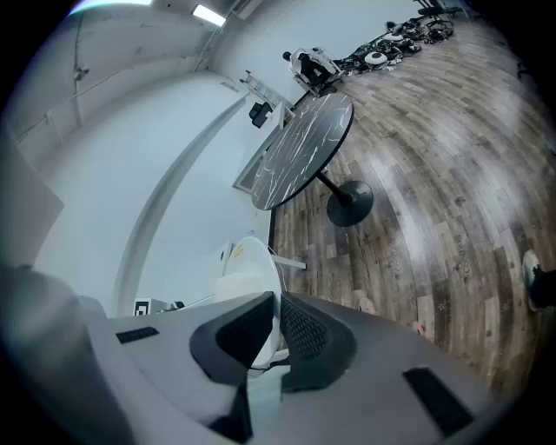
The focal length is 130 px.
What's the z-distance of point column 272, row 189 from the camera? (in inches) Around 25.0 in.
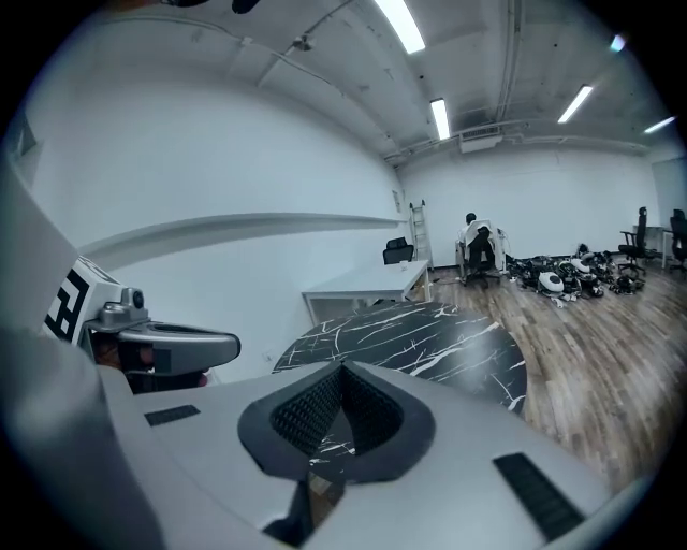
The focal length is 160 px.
What's the z-distance of point column 196, row 222 from the camera? (in inches) Around 32.0 in.
